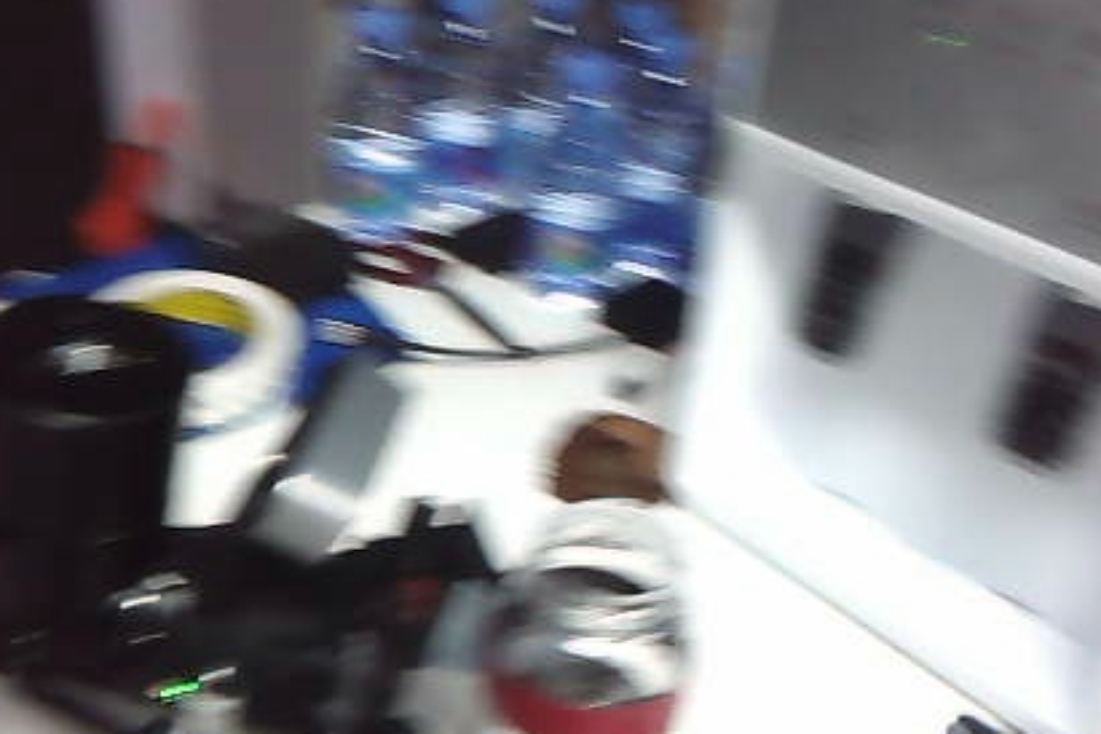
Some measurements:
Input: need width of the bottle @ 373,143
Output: 60 mm
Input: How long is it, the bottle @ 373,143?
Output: 165 mm
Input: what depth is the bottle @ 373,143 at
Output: 866 mm
